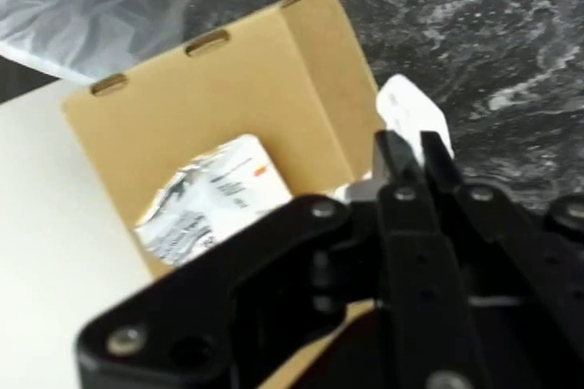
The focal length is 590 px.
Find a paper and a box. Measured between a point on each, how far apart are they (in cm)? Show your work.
Paper: at (221, 194), depth ≈ 39.0 cm
Box: at (267, 79), depth ≈ 37.0 cm
Gap across the image ≈ 8.1 cm
Depth gap = 39.0 - 37.0 = 2.0 cm
Total distance = √(gap across the image² + depth gap²) = √(8.1² + 2.0²) = 8.3 cm
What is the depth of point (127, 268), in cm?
80.1
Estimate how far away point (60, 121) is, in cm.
113.2
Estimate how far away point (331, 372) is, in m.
0.083
